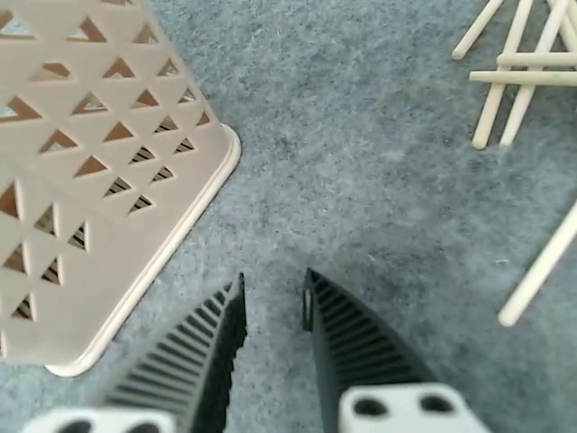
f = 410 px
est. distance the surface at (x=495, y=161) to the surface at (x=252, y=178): 103 millimeters
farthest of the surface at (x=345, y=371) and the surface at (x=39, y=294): The surface at (x=39, y=294)
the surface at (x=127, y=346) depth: 174 millimeters
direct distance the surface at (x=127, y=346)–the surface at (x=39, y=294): 48 millimeters
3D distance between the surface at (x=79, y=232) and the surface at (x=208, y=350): 77 millimeters
